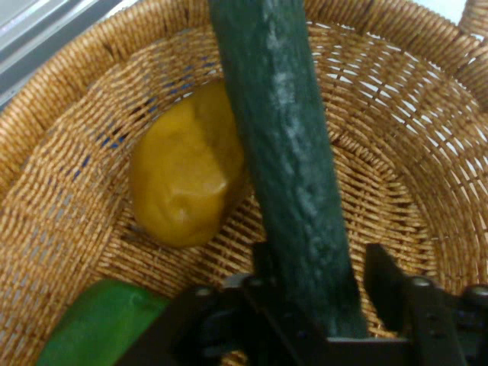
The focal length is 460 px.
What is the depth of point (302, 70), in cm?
17.1
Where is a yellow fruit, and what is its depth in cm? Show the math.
Location: (188, 171)
Edge pixels: (169, 109), (204, 243)
Size in the image = sqrt((204 - 169)**2 + (243 - 109)**2) = 138 px
Physical size ~ 6.7 cm
Distance = focal length * physical size / size in the image = 460 * 6.7 / 138 = 22.3 cm
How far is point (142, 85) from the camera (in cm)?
24.2
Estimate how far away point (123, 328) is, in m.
0.181
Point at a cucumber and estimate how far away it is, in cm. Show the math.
Location: (271, 85)
Edge pixels: (252, 175), (332, 159)
Size in the image = sqrt((332 - 252)**2 + (175 - 159)**2) = 82 px
Physical size ~ 3.1 cm
Distance = focal length * physical size / size in the image = 460 * 3.1 / 82 = 17.4 cm
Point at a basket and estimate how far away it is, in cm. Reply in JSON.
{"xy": [402, 72], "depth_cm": 23.6}
